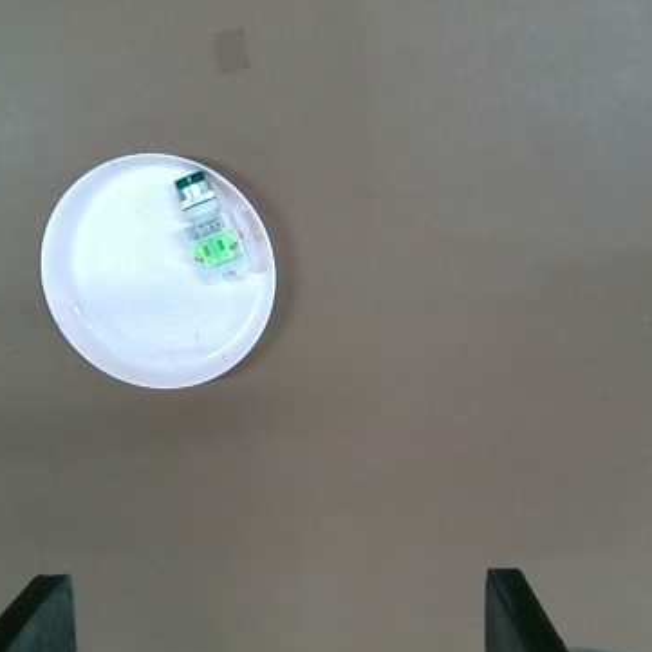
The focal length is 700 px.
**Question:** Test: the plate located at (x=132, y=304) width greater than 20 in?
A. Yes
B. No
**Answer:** B

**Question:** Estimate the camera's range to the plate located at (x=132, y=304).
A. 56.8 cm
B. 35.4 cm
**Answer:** A

